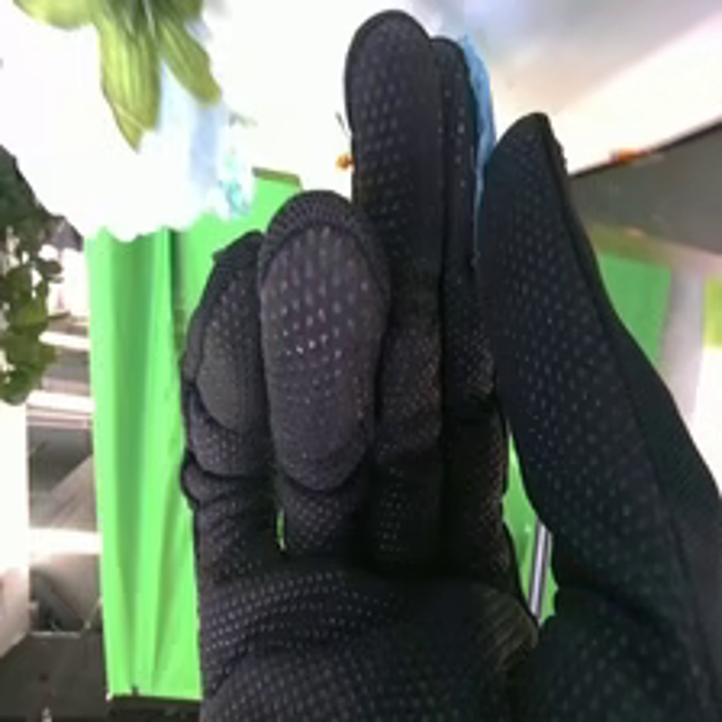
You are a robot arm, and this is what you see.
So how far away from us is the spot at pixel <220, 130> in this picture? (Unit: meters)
0.104 meters
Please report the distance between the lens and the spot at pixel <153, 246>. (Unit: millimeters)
1206 millimeters
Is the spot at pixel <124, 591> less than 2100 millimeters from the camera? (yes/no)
yes
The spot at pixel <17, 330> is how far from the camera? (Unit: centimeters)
233.9 centimeters
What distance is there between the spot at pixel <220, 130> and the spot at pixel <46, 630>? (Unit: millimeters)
4183 millimeters
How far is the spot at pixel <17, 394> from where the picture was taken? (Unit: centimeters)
238.5 centimeters
